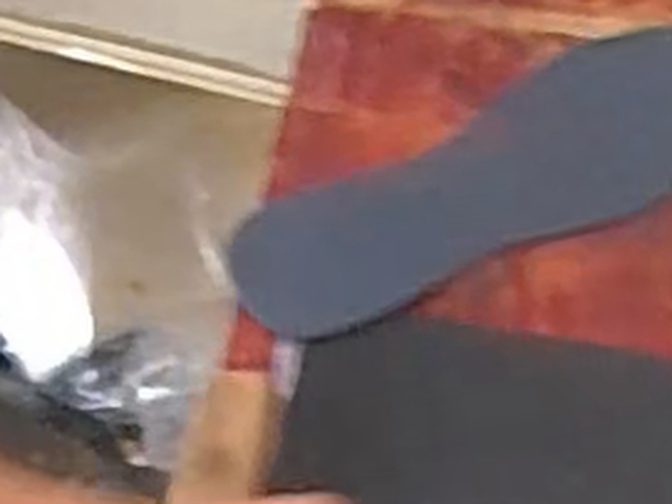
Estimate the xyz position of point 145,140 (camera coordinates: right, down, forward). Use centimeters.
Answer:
(-18.1, -10.7, 134.0)

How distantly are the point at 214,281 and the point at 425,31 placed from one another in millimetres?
535

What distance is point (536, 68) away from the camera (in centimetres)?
77.0

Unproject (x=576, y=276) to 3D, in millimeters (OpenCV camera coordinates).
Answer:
(118, 12, 695)

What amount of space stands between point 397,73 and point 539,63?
3.09 inches

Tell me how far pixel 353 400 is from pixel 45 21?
0.41m

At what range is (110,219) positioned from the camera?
135.3cm

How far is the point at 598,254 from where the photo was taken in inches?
27.65

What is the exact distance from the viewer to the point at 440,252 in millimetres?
725

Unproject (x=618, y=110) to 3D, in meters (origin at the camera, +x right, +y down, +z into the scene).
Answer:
(0.152, -0.076, 0.753)

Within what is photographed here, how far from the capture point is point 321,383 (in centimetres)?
67.9

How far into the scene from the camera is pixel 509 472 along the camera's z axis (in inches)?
26.83

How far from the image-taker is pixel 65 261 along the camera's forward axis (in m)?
1.29

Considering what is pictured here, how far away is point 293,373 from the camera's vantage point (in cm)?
67.3

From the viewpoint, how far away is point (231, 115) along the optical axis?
1.30m
